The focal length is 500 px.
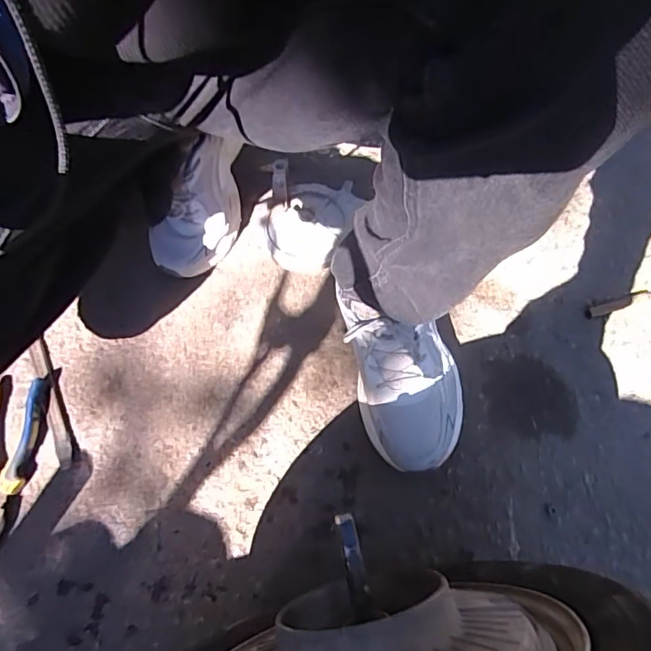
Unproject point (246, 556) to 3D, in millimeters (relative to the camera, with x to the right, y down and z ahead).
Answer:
(-83, 243, 534)

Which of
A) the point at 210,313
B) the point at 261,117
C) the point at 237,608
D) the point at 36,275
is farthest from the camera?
the point at 210,313

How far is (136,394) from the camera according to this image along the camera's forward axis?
0.612 metres

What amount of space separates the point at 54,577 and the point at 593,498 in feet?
1.902

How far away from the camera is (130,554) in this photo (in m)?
0.540

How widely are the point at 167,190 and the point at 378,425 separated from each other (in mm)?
337

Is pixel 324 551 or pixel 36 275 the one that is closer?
pixel 36 275

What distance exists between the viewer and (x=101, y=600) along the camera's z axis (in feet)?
1.710

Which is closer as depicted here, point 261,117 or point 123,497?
point 261,117

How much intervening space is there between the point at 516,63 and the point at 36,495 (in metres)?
0.620

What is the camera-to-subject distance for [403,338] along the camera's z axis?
1.674 feet

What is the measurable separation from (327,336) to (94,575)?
0.362 meters

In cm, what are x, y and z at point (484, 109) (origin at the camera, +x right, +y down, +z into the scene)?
(6.6, -9.0, 20.8)

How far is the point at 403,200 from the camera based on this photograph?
327 millimetres

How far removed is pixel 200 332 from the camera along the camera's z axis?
643mm

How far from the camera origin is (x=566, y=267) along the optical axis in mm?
662

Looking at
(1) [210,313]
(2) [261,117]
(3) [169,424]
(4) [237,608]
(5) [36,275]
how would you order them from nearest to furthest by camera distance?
(2) [261,117]
(5) [36,275]
(4) [237,608]
(3) [169,424]
(1) [210,313]

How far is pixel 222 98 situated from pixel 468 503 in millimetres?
464

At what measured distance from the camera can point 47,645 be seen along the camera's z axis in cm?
50.7

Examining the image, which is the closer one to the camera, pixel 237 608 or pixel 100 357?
pixel 237 608

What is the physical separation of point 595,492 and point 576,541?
0.059 metres

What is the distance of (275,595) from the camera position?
513mm

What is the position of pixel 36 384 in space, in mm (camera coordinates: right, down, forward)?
(-342, 69, 601)
